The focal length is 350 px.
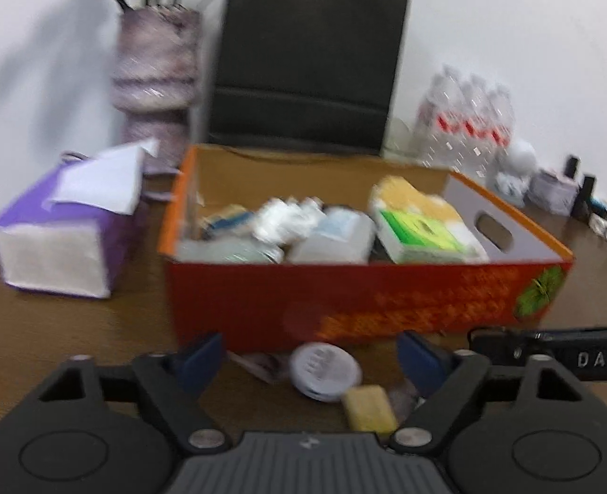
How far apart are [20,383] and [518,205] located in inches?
31.34

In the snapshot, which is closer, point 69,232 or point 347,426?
point 347,426

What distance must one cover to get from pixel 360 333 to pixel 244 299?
0.082 meters

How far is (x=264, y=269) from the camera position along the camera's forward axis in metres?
0.178

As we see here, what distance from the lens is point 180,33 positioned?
1.271ft

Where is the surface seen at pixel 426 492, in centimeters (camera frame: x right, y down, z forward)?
(1.9, 3.9, 4.4)

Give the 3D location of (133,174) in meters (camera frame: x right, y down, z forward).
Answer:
(-0.132, -0.056, 0.247)

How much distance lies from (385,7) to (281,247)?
37.2 cm

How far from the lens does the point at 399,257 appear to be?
0.799 feet

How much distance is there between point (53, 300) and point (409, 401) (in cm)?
26.3

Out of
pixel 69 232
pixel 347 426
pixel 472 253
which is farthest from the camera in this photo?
pixel 472 253

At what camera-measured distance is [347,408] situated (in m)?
0.176

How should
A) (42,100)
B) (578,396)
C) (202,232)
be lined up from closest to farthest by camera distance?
(578,396) < (202,232) < (42,100)

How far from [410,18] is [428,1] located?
53 mm

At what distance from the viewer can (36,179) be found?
544 mm

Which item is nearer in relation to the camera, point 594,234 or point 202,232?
point 202,232

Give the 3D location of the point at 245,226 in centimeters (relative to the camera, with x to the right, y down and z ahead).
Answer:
(-4.9, -1.7, 29.5)

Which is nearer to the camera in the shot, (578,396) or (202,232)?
(578,396)

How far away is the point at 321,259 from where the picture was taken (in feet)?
0.677

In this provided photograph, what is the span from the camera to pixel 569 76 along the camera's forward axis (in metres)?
0.575

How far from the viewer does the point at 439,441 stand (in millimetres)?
57

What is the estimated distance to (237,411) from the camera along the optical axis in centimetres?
17.6

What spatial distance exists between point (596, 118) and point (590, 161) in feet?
0.398
